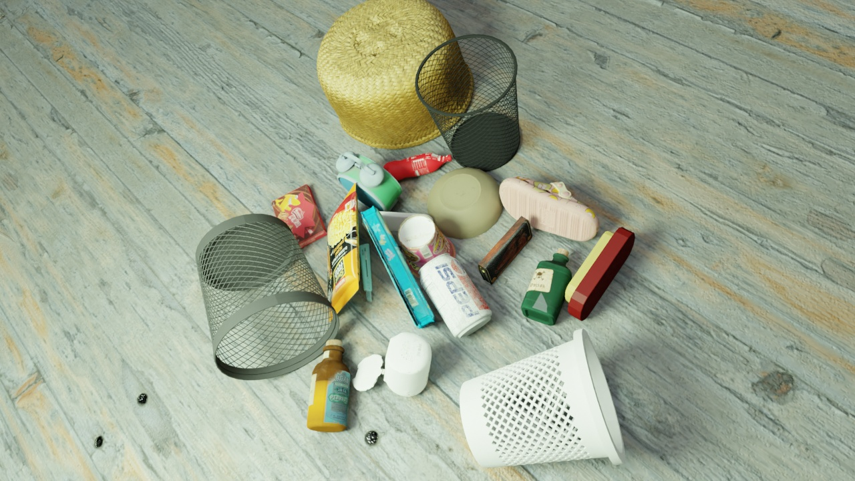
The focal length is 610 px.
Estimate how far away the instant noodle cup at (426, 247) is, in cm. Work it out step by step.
Opposite edges: (412, 214), (432, 259)
Physical span ~ 9.0 cm
Apparent span = sqrt((432 - 412)**2 + (259 - 214)**2) = 49 px
Distance from the camera = focal length * physical span / apparent span = 610 * 9.0 / 49 = 112.0 cm
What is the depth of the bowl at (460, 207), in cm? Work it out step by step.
Opposite edges: (427, 207), (502, 207)
Physical span ~ 14.7 cm
Apparent span = 502 - 427 = 75 px
Distance from the camera = focal length * physical span / apparent span = 610 * 14.7 / 75 = 119.6 cm
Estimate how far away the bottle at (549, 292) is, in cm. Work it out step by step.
Opposite edges: (563, 248), (535, 321)
Physical span ~ 13.4 cm
Apparent span = sqrt((563 - 535)**2 + (321 - 248)**2) = 78 px
Distance from the camera = focal length * physical span / apparent span = 610 * 13.4 / 78 = 104.8 cm
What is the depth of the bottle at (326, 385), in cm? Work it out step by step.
Opposite edges: (335, 339), (325, 432)
Physical span ~ 16.4 cm
Apparent span = sqrt((335 - 325)**2 + (432 - 339)**2) = 94 px
Distance from the camera = focal length * physical span / apparent span = 610 * 16.4 / 94 = 106.4 cm
